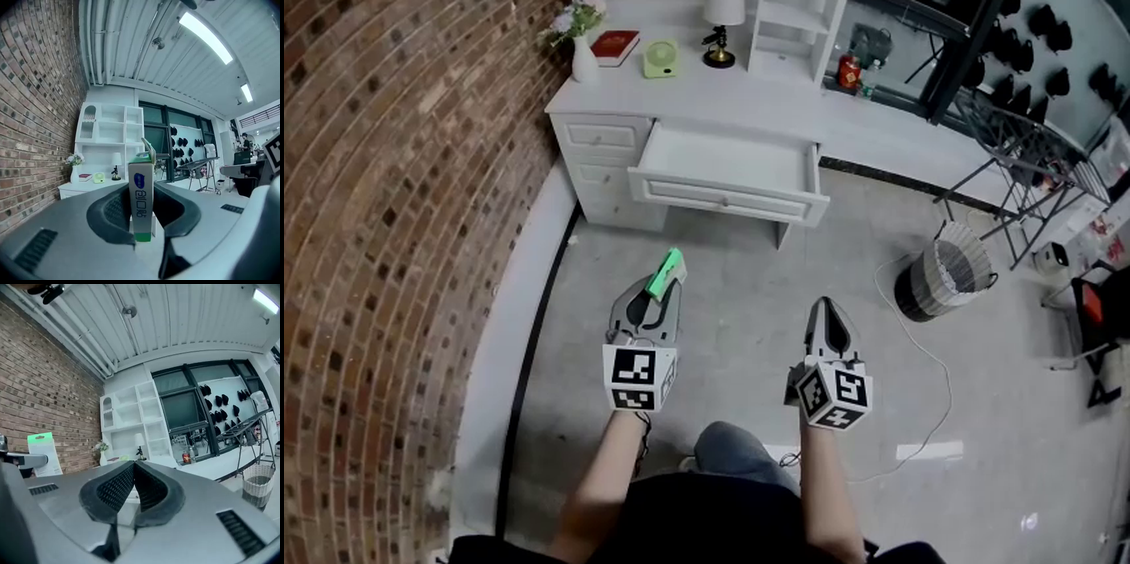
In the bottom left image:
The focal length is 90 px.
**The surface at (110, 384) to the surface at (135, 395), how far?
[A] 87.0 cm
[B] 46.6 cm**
[A]

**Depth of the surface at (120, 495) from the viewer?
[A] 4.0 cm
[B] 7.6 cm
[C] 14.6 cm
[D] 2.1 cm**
[B]

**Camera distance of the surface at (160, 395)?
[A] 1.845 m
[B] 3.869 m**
[A]

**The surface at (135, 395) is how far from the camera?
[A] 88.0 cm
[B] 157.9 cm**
[B]

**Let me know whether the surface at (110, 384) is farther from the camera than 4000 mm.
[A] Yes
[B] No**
[B]

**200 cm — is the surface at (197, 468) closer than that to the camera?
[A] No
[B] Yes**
[B]

